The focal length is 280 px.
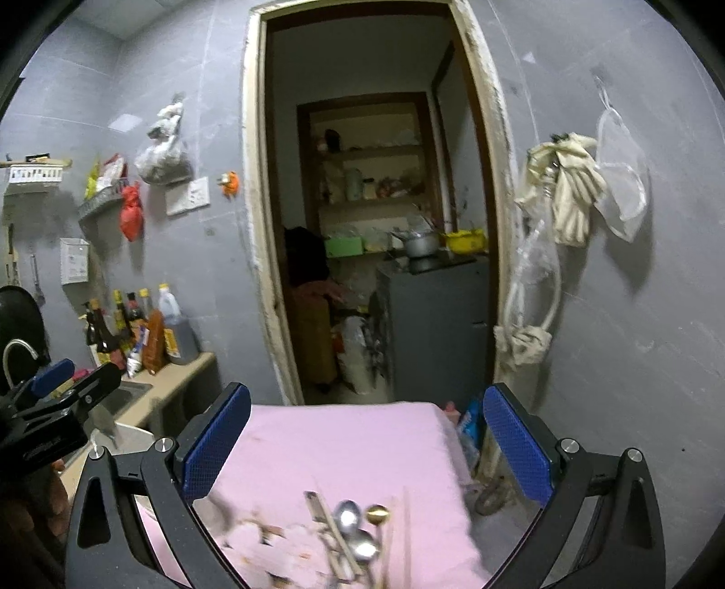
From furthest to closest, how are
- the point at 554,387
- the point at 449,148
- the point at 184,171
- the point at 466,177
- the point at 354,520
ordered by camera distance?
the point at 449,148, the point at 466,177, the point at 554,387, the point at 184,171, the point at 354,520

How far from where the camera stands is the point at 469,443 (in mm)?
1004

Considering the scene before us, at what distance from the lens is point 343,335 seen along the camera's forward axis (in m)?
1.715

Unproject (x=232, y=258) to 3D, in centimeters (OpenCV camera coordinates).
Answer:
(-37.9, -13.5, 72.8)

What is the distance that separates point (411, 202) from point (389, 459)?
6.132 feet

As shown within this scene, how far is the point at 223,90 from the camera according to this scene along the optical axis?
584 mm

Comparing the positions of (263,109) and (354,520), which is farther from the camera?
(263,109)

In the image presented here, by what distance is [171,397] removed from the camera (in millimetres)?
560

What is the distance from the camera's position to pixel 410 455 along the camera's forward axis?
0.372m

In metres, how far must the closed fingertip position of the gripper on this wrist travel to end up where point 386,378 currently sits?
1.691

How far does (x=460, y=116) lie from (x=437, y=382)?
55.15 inches

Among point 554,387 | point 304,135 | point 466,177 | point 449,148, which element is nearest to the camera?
point 554,387

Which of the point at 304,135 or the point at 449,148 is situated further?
the point at 304,135

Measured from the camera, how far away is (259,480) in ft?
1.080

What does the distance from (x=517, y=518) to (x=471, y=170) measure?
1618mm

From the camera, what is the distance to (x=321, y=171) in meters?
1.820

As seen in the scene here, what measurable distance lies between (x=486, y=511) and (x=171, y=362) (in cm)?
125.3

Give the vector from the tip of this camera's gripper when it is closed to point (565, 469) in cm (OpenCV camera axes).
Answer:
(5.5, 1.0, -7.7)

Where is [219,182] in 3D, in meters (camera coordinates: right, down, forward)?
(-0.418, -0.353, 0.667)

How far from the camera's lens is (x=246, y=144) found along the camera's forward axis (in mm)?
649

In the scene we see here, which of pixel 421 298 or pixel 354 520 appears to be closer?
pixel 354 520

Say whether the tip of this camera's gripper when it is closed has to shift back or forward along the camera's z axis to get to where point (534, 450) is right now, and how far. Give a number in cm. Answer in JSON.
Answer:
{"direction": "back", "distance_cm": 6.5}

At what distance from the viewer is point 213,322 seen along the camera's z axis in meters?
0.778

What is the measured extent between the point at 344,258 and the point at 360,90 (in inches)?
51.32

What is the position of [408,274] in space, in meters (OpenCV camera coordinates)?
(0.175, -0.124, 1.095)

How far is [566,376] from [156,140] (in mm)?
1397

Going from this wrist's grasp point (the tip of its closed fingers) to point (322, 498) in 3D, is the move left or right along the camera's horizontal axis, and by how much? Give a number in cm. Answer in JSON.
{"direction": "left", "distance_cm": 5.7}
